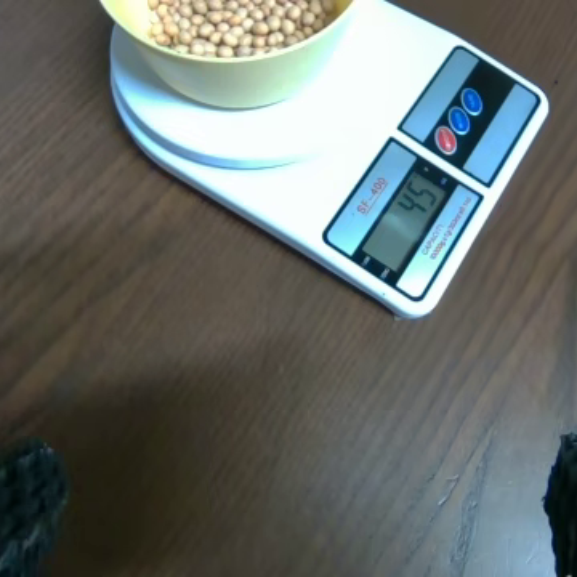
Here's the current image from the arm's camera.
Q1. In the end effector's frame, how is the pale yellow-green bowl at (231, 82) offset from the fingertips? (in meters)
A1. Left 0.032 m, up 0.054 m, forward 0.161 m

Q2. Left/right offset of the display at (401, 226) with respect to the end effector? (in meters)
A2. Right 0.044 m

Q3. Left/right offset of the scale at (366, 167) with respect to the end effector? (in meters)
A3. Right 0.027 m

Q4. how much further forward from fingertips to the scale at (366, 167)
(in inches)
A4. 7.2 in

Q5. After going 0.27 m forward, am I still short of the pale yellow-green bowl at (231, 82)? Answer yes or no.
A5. No

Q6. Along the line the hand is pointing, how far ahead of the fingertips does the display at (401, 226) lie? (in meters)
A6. 0.165 m

